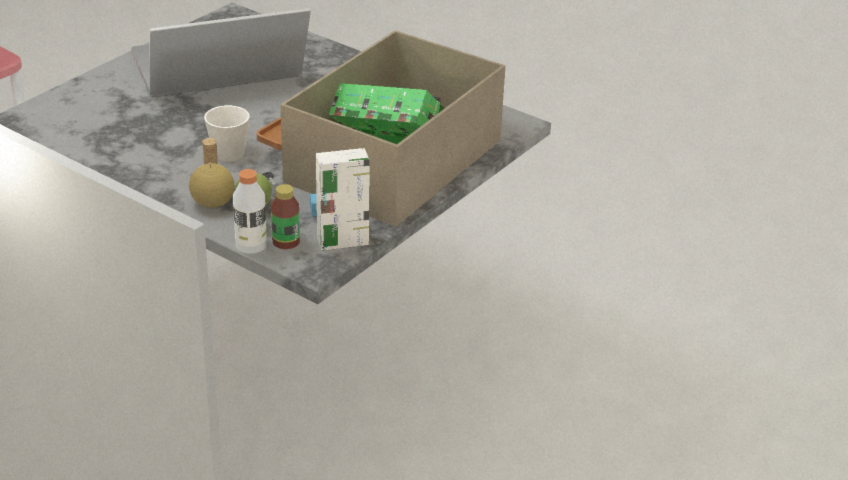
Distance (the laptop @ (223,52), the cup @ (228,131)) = 0.27 m
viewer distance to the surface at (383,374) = 3.33 m
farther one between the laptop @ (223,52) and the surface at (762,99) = the surface at (762,99)
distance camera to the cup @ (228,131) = 2.68 m
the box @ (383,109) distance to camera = 2.64 m
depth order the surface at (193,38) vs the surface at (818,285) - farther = the surface at (818,285)
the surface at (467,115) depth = 2.66 m
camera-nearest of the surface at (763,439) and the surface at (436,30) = the surface at (763,439)
